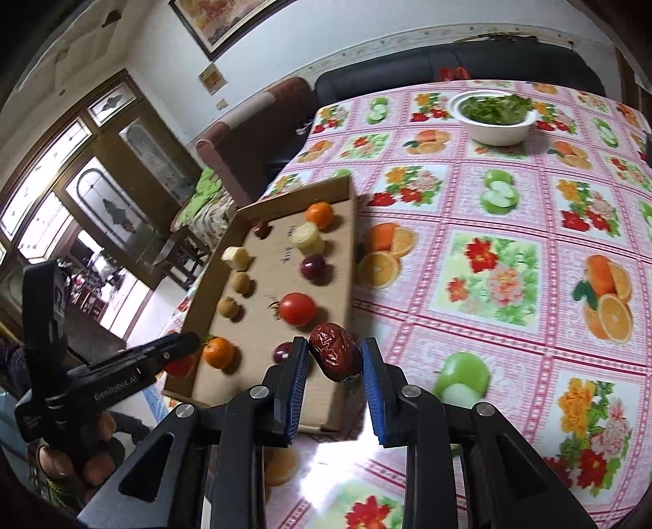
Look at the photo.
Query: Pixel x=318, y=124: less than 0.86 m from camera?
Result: yes
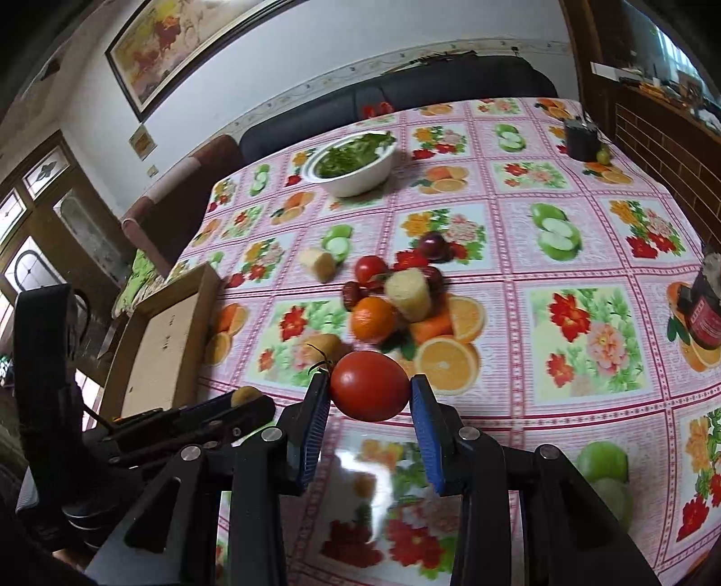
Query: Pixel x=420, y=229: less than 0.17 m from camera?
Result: no
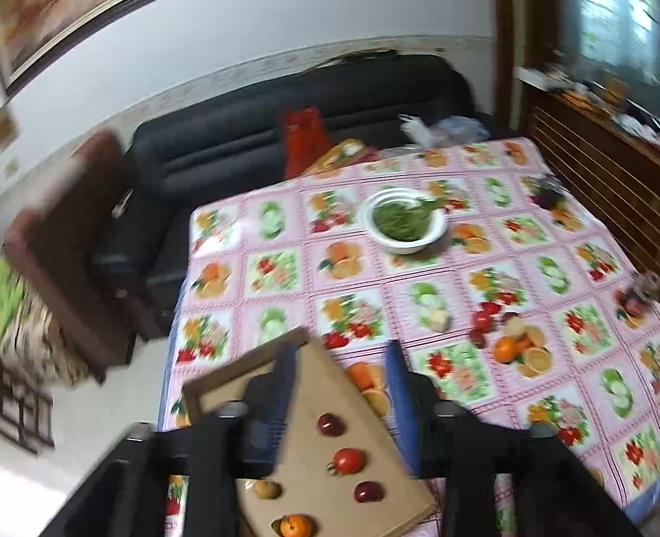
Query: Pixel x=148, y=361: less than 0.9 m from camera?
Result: no
